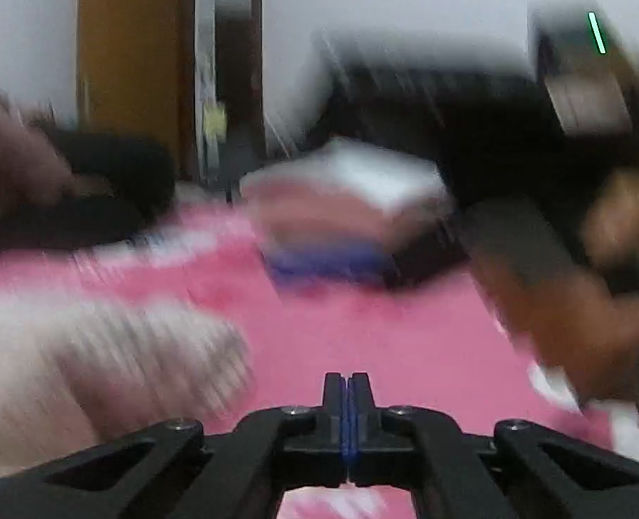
- the point at column 67, row 470 distance from lens: 8 centimetres
- the point at column 131, row 197 camera range: 91 centimetres
- distance from camera to the point at column 36, row 170: 83 centimetres
- spatial distance the point at column 76, row 401 to the point at column 67, row 470: 20 centimetres
- point-to-point distance the point at column 188, row 2–the point at column 131, row 197: 217 centimetres
- d(the point at column 13, row 407, the point at column 183, row 252): 60 centimetres
- the point at column 188, row 2-the point at column 76, row 401 closer to camera: The point at column 76, row 401
